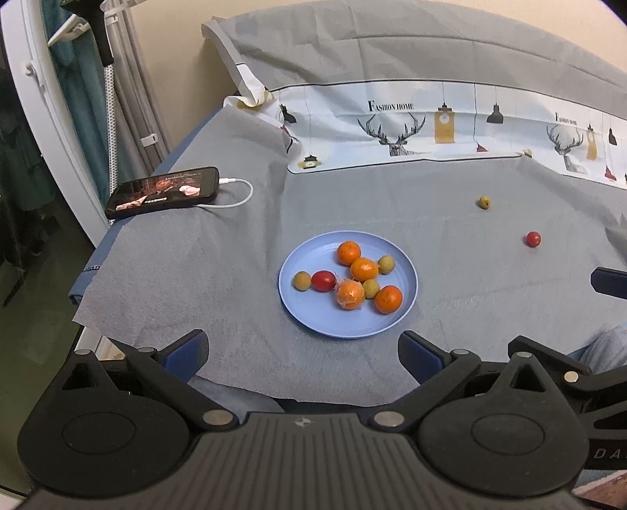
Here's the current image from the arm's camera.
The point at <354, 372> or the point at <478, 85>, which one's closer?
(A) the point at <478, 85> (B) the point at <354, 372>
(B) the point at <354, 372>
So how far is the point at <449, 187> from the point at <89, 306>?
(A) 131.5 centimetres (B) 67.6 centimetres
(B) 67.6 centimetres
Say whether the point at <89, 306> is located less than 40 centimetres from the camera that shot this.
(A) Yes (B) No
(A) Yes
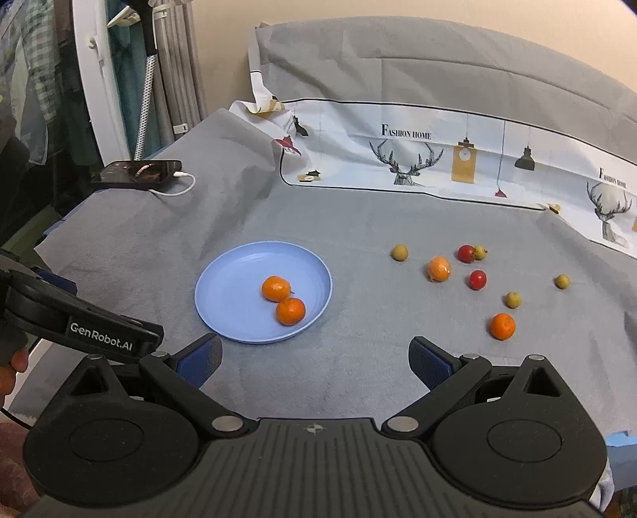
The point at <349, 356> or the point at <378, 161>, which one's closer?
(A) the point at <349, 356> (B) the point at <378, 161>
(A) the point at <349, 356>
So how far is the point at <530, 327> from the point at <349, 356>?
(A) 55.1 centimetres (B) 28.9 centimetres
(B) 28.9 centimetres
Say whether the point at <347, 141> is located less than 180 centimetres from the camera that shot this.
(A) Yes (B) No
(A) Yes
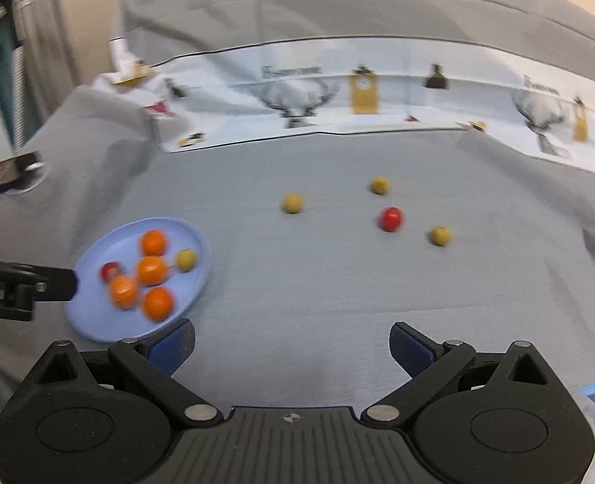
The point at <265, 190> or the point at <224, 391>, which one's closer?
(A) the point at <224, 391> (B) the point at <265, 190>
(A) the point at <224, 391>
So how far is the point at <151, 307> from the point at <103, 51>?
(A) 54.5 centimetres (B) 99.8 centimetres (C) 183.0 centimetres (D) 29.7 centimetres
(B) 99.8 centimetres
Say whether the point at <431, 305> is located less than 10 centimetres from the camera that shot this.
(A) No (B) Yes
(A) No
